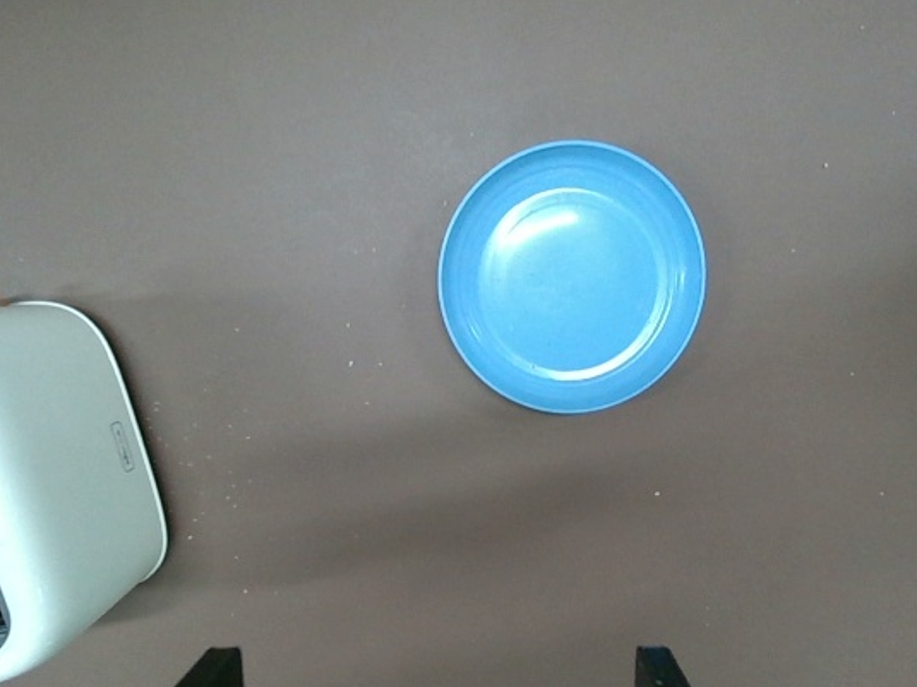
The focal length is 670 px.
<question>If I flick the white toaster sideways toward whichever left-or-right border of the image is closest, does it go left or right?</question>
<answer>left</answer>
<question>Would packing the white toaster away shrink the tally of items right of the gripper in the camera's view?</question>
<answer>no</answer>
